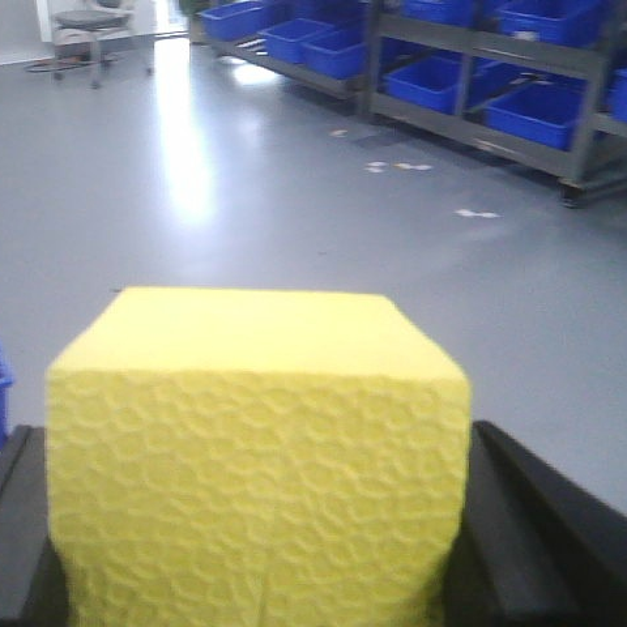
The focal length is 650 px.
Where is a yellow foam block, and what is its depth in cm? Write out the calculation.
Pixel: (254, 393)
Opposite edges: (47, 457), (466, 457)
Size in the image = 466 - 47 = 419 px
Physical size ~ 5.2 cm
Depth = focal length * physical size / size in the image = 650 * 5.2 / 419 = 8.1 cm
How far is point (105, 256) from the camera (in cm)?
236.5
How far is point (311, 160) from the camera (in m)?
3.106
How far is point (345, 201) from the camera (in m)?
2.693
